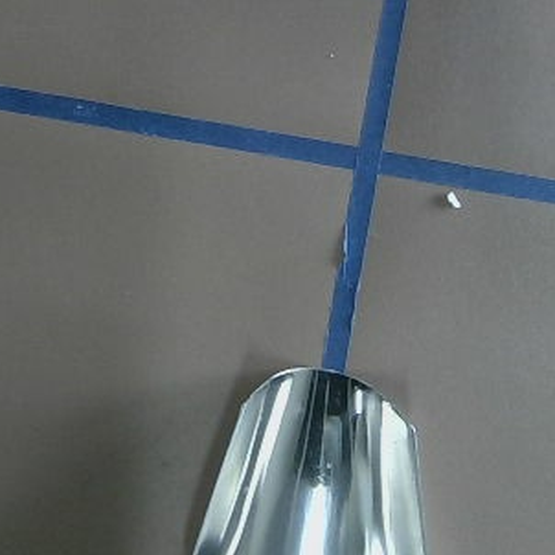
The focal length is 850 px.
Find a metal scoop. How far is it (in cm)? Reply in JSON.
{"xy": [311, 532], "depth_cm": 32.8}
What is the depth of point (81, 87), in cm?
35.4
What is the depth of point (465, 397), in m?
0.357
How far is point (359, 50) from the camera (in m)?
0.360
